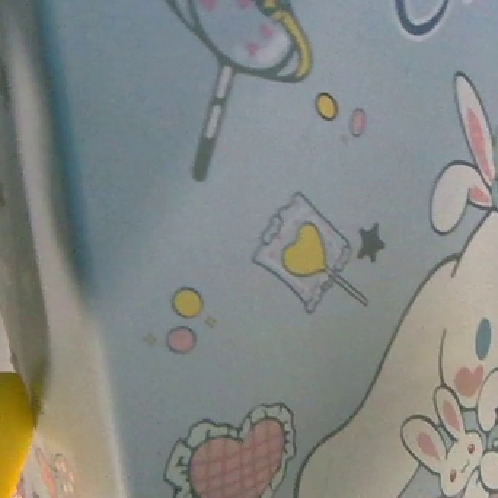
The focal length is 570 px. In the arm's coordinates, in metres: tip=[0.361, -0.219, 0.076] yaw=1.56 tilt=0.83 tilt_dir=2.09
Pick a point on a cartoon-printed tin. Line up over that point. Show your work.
Cartoon-printed tin: at (307, 118)
Going straight down, the gripper lands at: (304, 405)
Offset right in the image ≈ -0.011 m
Offset up in the image ≈ 0.046 m
Image right, in the arm's axes = (cos(yaw), sin(yaw)) = (cos(1.56), sin(1.56)) = (0.011, 1.000)
Image up, in the arm's axes = (-sin(yaw), cos(yaw)) = (-1.000, 0.011)
Move = offset right × image right + offset up × image up = -0.011 × (0.011, 1.000) + 0.046 × (-1.000, 0.011) = (-0.046, -0.010) m
New position = tip + move = (0.361, -0.219) + (-0.046, -0.010) = (0.315, -0.229) m
Distance to move = √((-0.046)² + (-0.010)²) = 0.047 m
Lined up to begin with (within 0.02 m)? 0.047 ≥ 0.02, so no
